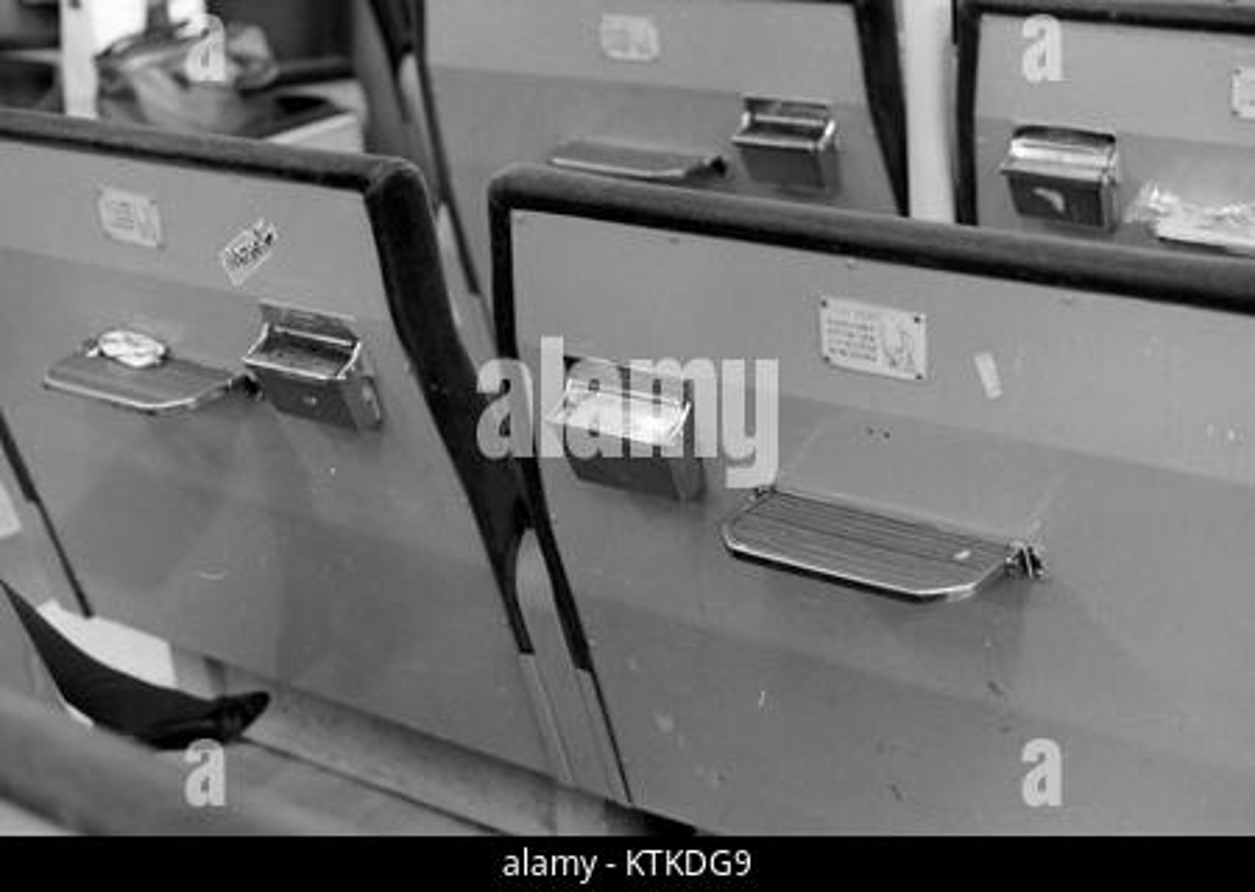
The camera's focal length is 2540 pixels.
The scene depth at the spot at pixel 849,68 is 7.3 ft.
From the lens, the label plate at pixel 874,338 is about 5.1 ft away.
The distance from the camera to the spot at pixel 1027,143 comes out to 7.2 ft.
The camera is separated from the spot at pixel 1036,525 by 5.1 ft.
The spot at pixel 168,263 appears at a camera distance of 6.0 ft.
